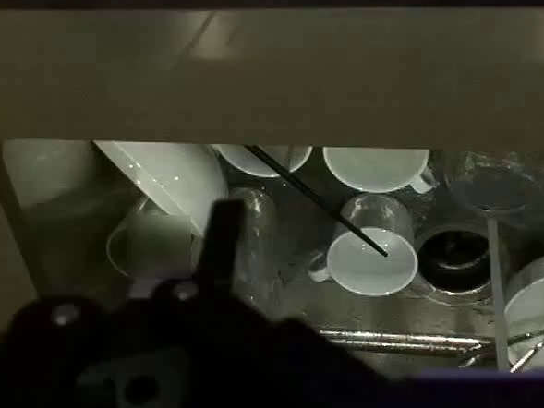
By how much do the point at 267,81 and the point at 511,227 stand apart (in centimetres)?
41.8

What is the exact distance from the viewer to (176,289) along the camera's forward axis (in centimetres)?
11.6

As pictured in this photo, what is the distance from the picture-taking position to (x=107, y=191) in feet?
2.31

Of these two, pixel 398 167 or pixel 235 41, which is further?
pixel 398 167

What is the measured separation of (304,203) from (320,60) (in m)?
0.36

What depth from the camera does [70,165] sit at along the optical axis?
63.2cm

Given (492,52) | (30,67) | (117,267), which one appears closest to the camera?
(492,52)

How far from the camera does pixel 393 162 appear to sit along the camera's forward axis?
1.982 feet

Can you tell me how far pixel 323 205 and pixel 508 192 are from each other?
18.6 cm

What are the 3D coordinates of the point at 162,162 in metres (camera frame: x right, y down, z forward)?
(-0.099, -0.038, 0.619)

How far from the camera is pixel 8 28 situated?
1.267 feet

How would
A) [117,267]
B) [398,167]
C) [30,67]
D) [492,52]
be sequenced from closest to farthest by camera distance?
[492,52] → [30,67] → [398,167] → [117,267]

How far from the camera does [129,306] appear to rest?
123mm

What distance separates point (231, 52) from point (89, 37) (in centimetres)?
8.2

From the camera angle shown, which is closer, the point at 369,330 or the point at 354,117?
the point at 354,117

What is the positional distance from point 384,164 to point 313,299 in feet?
0.81

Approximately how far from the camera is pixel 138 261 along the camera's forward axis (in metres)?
0.75

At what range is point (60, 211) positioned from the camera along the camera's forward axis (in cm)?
62.2

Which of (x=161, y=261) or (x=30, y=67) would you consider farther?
(x=161, y=261)

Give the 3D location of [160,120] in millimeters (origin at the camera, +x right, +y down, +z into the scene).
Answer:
(-66, -50, 402)

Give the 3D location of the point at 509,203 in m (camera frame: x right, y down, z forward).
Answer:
(0.237, -0.001, 0.667)

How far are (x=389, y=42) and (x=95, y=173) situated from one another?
42.1 centimetres

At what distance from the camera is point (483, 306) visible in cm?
75.4
